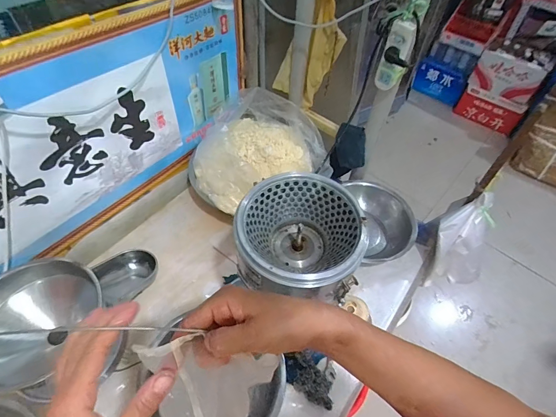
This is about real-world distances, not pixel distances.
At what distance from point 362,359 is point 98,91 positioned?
836 millimetres

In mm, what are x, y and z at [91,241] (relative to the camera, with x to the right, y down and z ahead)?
(-568, 100, 1009)

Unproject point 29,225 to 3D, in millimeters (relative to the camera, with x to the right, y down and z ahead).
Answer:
(-621, 41, 829)

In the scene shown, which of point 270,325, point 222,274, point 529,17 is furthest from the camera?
point 529,17

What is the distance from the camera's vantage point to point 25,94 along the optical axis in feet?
2.257

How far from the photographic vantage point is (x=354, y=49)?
1.364m

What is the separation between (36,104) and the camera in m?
0.709

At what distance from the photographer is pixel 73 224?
0.941 metres

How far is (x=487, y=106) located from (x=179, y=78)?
6.928 ft

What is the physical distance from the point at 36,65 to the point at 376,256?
0.962 m

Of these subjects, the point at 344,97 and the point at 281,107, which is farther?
the point at 344,97

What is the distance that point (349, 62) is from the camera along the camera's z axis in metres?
1.417

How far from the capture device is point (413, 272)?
103.1 centimetres

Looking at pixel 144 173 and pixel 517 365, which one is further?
pixel 517 365

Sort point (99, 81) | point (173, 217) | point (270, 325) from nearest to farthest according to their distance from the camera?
point (270, 325) → point (99, 81) → point (173, 217)

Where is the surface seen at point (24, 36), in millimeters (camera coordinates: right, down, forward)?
(-510, -345, 666)

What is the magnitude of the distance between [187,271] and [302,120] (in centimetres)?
60.0

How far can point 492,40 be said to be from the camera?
2010 millimetres

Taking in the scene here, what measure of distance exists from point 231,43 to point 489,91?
1881 millimetres

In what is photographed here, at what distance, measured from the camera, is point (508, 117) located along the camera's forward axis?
2132 millimetres

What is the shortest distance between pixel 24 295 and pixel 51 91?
0.439 meters

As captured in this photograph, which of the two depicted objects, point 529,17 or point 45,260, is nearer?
point 45,260

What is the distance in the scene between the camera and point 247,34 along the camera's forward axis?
1.078 meters
